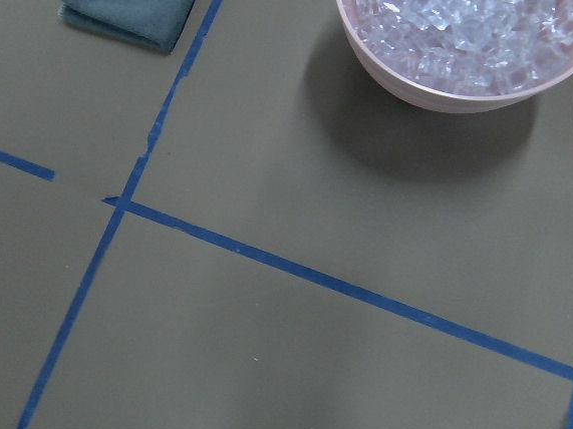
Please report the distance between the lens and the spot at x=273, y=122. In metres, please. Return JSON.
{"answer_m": 0.416}
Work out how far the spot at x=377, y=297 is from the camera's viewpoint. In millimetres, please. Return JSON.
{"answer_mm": 379}
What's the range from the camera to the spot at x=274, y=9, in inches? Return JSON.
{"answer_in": 17.3}
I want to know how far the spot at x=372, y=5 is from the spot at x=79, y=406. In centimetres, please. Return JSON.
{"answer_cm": 40.1}
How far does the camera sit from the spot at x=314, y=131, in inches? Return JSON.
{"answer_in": 16.2}
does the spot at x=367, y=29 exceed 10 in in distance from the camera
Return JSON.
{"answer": true}
